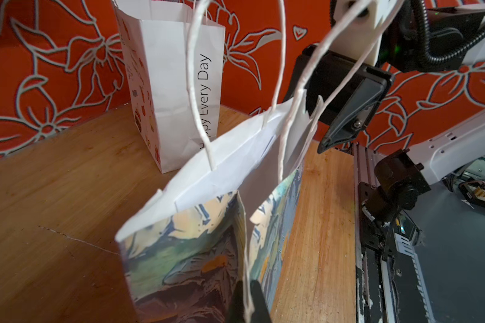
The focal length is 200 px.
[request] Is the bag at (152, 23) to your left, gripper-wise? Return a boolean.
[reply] True
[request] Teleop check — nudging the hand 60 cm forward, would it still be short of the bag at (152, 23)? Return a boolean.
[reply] False
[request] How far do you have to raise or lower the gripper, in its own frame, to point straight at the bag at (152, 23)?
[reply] 13.9 cm up
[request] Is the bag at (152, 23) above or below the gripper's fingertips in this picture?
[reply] Above
